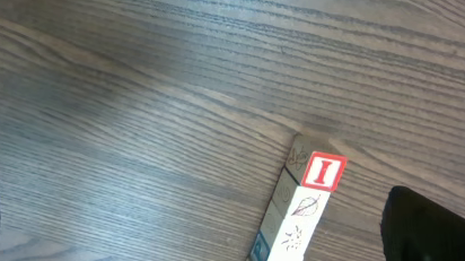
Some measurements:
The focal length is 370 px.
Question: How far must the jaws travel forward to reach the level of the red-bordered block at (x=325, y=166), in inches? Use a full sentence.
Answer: The forward distance from the fingertips along the gripper's pointing direction to the red-bordered block at (x=325, y=166) is 5.8in.

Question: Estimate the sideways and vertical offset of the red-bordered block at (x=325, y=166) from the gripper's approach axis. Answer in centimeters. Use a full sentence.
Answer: Aligning the claw with the red-bordered block at (x=325, y=166) in the gripper's own frame takes 10.6cm right and 11.0cm down.

